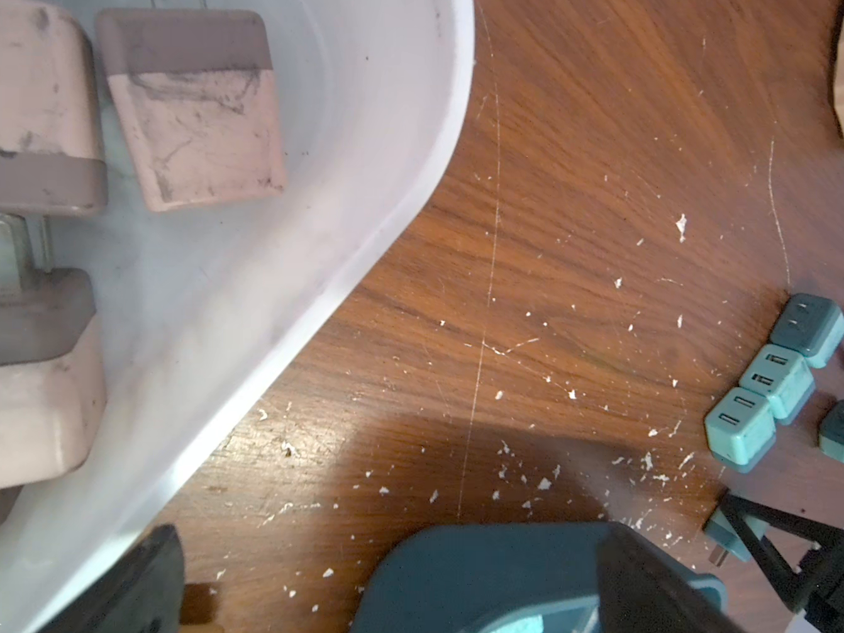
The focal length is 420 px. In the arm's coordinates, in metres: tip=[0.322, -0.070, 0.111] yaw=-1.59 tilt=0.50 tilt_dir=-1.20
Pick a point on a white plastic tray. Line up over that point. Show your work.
White plastic tray: pixel (218, 285)
Spot straight below the gripper: (284, 358)
Offset right in the image ≈ -0.023 m
Offset up in the image ≈ 0.034 m
Image right, in the arm's axes = (cos(yaw), sin(yaw)) = (cos(-1.59), sin(-1.59)) = (-0.019, -1.000)
Image up, in the arm's axes = (-sin(yaw), cos(yaw)) = (1.000, -0.019)
Move = offset right * image right + offset up * image up = -0.023 * (-0.019, -1.000) + 0.034 * (1.000, -0.019) = (0.034, 0.022) m
Target = tip + move = (0.322, -0.070) + (0.034, 0.022) = (0.356, -0.048) m
Length of the move = sqrt(0.034^2 + 0.022^2) = 0.040 m
Lined up before the move (within 0.02 m)? 0.040 >= 0.02, so no
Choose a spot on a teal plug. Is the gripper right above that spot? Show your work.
Teal plug: pixel (776, 375)
Spot straight below the gripper: (284, 358)
Offset right in the image ≈ 0.348 m
Offset up in the image ≈ -0.073 m
Image right, in the arm's axes = (cos(yaw), sin(yaw)) = (cos(-1.59), sin(-1.59)) = (-0.019, -1.000)
Image up, in the arm's axes = (-sin(yaw), cos(yaw)) = (1.000, -0.019)
Move = offset right * image right + offset up * image up = 0.348 * (-0.019, -1.000) + (-0.073) * (1.000, -0.019) = (-0.080, -0.347) m
Target = tip + move = (0.322, -0.070) + (-0.080, -0.347) = (0.242, -0.417) m
Length of the move = sqrt((-0.080)^2 + (-0.347)^2) = 0.356 m
Lined up (within 0.02 m)? 0.356 >= 0.02, so no
